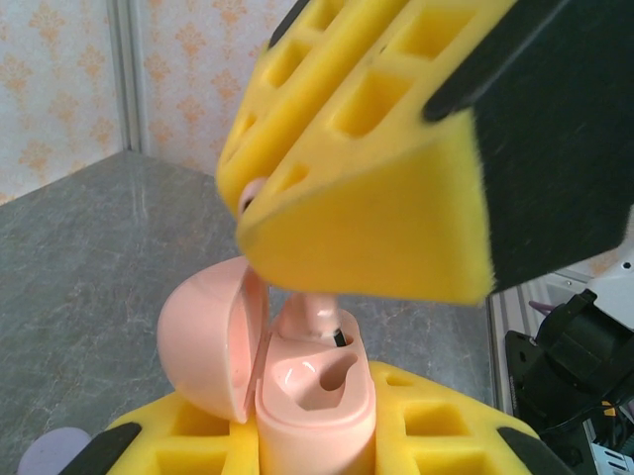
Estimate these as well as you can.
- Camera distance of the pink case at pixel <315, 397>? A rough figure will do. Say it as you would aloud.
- Seventy millimetres.
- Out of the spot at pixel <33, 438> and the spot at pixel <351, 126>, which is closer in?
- The spot at pixel <351, 126>.
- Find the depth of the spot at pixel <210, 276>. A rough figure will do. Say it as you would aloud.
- Sixty-nine millimetres.
